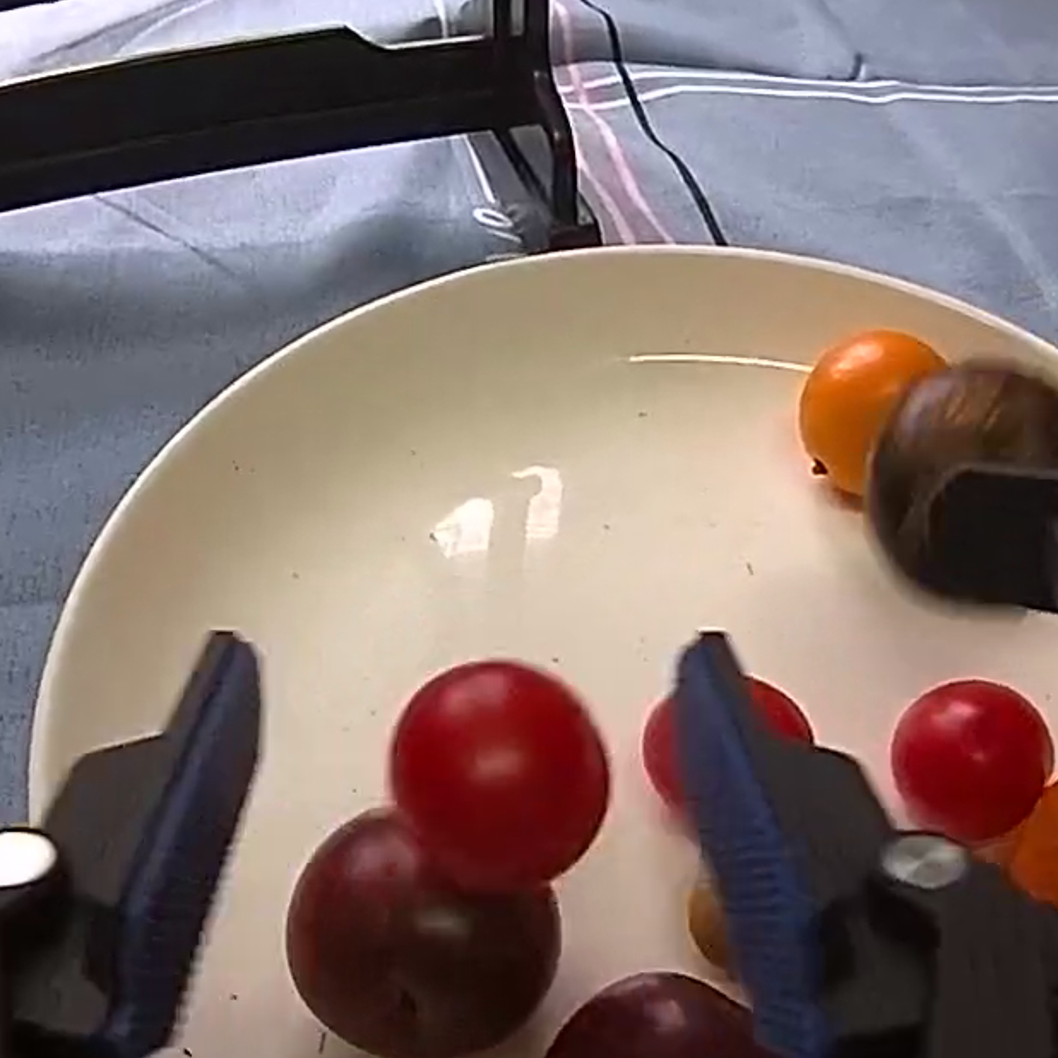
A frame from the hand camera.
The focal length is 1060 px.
Operator: Treated as a south-up map, would the red tomato near (499, 774) lie to the south of the dark plum?
Robot: yes
Operator: With pixel rows counted downward from the top edge, which has the larger row number, the red tomato near (499, 774) or the dark plum?
Robot: the dark plum
